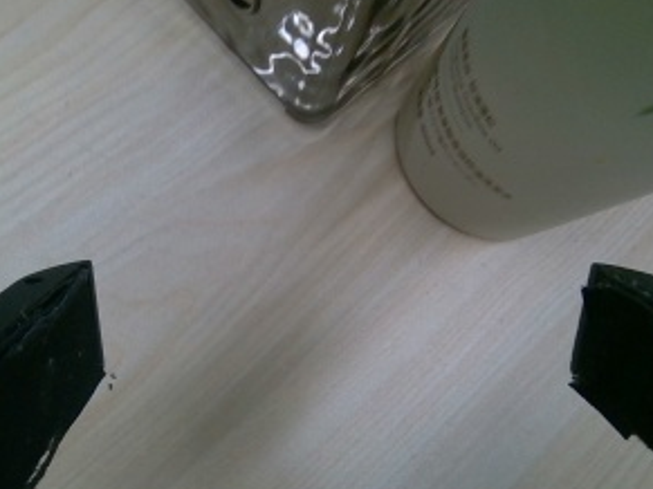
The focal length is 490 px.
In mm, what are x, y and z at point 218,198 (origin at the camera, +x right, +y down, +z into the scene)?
(-40, -17, 177)

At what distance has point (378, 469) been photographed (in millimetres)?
167

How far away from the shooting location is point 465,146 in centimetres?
14.9

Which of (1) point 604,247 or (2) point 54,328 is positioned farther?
(1) point 604,247

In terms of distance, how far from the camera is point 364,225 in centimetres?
18.5

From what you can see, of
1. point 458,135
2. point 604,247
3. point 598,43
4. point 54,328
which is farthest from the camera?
point 604,247

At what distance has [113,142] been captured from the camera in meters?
0.174

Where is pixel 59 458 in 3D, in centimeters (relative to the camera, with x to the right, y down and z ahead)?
(-8.5, 6.9, 14.8)

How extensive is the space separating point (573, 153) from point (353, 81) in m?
0.082

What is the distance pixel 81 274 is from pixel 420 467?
0.451 feet

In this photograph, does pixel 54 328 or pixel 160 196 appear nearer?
pixel 54 328

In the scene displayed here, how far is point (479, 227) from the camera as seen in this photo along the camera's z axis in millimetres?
180

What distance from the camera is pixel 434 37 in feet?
0.686

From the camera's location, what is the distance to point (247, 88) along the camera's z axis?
188mm

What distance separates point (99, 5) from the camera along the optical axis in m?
0.184

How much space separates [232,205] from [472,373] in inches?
4.21

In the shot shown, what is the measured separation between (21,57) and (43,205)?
59 mm

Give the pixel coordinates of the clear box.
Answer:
(310, 52)
